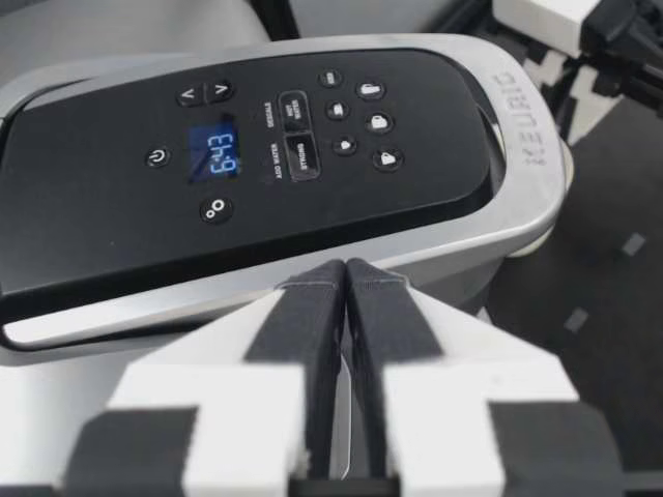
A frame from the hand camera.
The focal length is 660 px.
Looking at this photo, what's the depth of the point at [84, 65]? [meters] Digits only.
0.258
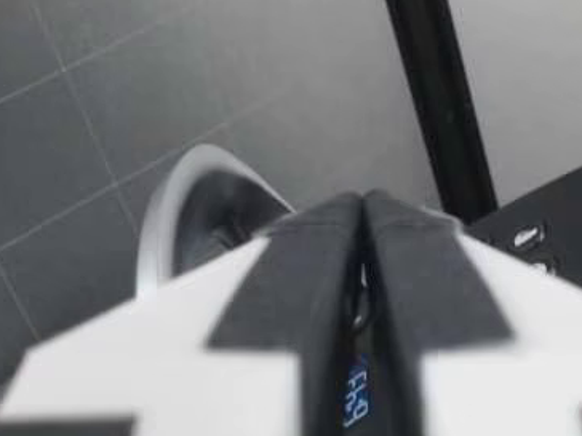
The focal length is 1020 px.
Looking at this photo, what's the depth of the point at [389, 147]? [meters] Digits only.
0.446
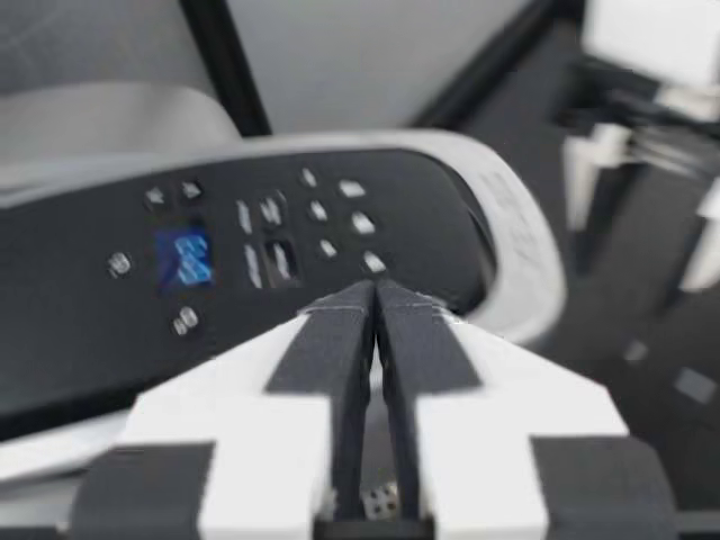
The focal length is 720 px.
Looking at this photo, what's the depth of the point at [87, 124]? [meters] Digits only.
0.276
